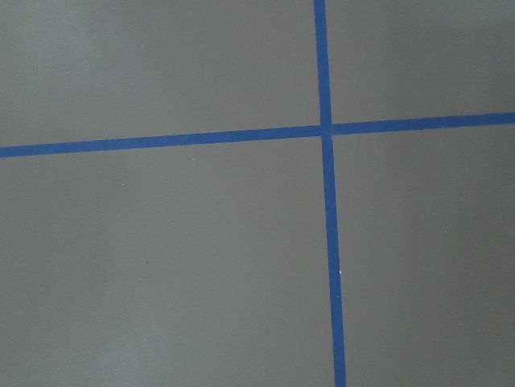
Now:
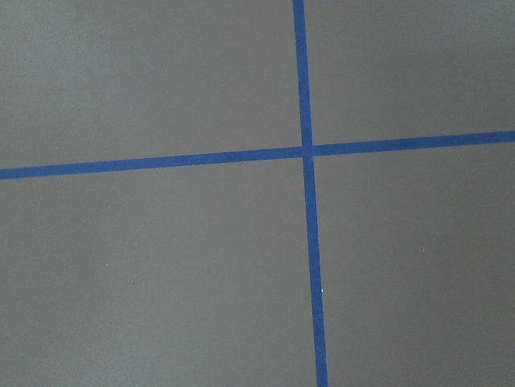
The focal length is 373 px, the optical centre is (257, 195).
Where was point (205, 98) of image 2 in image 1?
[222, 75]
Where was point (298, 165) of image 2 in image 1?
[316, 144]
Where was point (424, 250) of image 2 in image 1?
[445, 231]
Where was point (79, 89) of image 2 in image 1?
[92, 65]
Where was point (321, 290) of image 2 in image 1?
[339, 272]
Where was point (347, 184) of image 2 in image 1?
[366, 163]
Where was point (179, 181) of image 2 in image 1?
[194, 159]
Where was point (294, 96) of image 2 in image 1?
[313, 73]
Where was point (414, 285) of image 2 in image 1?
[434, 267]
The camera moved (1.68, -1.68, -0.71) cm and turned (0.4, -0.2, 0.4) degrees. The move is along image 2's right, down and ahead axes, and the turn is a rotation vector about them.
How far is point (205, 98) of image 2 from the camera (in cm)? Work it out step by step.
Match in image 1: (222, 75)
Lens distortion: small
Corrected for the turn = (222, 75) rotated by (-0.4, 0.2, -0.4) degrees = (223, 78)
Disparity in y = 78 − 98 = -20 px
Pixels from centre = 78 − 195 = -117 px
Depth = (focal length × move down − pixels from centre × move ahead) ÷ disparity = (373 × (-1.68) − (-117) × (-0.71)) ÷ (-20) = (-626.64 − 83.07) ÷ (-20) = -709.71 ÷ (-20) = 35.5 cm
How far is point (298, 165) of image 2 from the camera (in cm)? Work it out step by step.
Match in image 1: (316, 144)
Lens distortion: small
Corrected for the turn = (316, 144) rotated by (-0.4, 0.2, -0.4) degrees = (317, 146)
Disparity in x = 317 − 298 = 19 px
Pixels from centre = 317 − 257 = 60 px
Depth = (focal length × move right − pixels from centre × move ahead) ÷ disparity = (373 × 1.68 − 60 × (-0.71)) ÷ 19 = (626.64 − (-42.6)) ÷ 19 = 669.24 ÷ 19 = 35.2 cm
